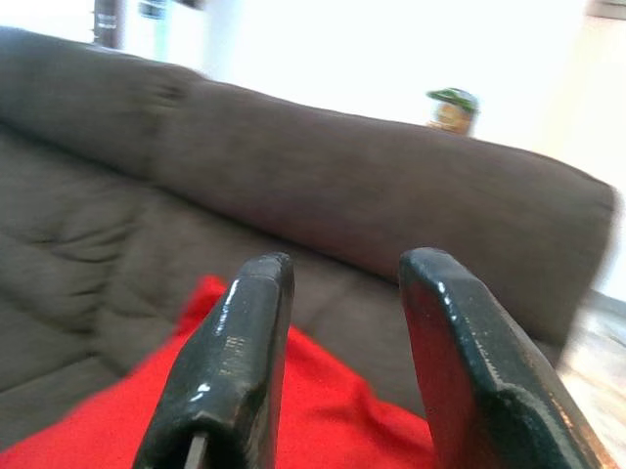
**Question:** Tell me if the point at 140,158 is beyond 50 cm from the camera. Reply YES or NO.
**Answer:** YES

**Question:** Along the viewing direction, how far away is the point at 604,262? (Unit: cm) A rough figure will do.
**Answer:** 45 cm

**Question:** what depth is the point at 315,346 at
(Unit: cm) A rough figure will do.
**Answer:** 49 cm

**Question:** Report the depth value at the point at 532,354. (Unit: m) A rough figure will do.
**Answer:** 0.06 m

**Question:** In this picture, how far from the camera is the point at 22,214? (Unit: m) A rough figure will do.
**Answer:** 0.77 m

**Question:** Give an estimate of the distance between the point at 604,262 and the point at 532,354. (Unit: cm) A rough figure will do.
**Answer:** 49 cm

